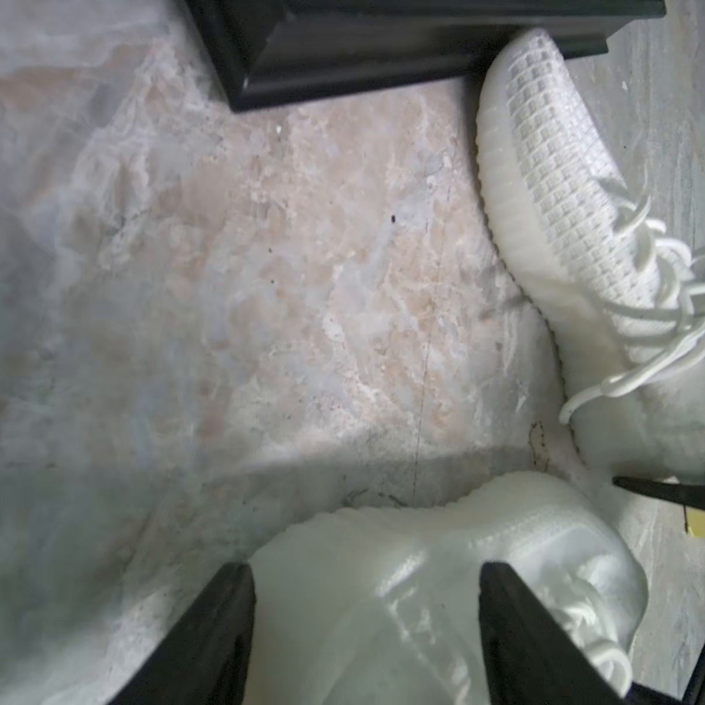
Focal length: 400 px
1. How much approach distance remains between the fingertips and the shoe at pixel (638, 302) (m)?
about 0.118m
2. Is it an upward or downward move in the gripper's image to point at the shoe at pixel (638, 302)?
up
3. Side offset from my fingertips to the shoe at pixel (638, 302) (m)?
0.131m to the right
